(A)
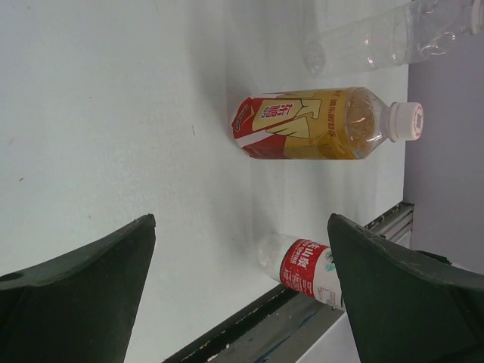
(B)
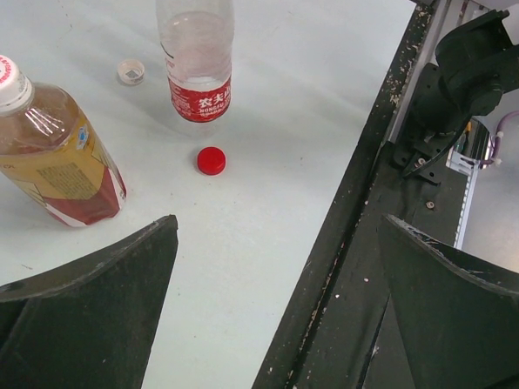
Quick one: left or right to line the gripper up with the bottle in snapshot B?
left
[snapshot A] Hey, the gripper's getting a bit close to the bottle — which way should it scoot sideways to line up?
right
